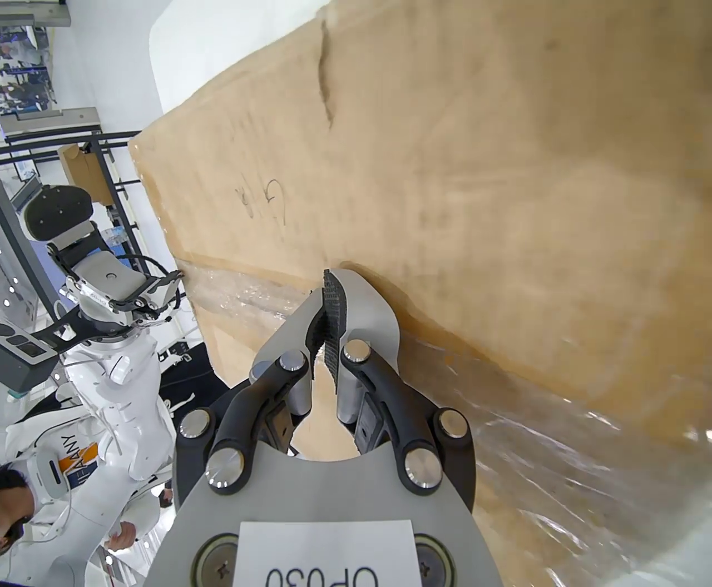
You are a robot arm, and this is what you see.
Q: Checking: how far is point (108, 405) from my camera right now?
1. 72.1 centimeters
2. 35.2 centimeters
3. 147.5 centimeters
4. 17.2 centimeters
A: 2.
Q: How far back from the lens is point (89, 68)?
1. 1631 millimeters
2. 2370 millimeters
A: 2.
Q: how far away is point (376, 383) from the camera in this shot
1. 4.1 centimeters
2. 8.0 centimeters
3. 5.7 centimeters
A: 2.
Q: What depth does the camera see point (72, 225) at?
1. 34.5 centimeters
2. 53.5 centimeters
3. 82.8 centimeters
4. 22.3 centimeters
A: 4.
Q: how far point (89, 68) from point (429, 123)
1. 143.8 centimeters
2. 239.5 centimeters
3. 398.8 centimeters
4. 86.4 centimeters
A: 3.
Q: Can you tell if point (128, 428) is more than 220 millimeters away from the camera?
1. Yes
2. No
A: 1.
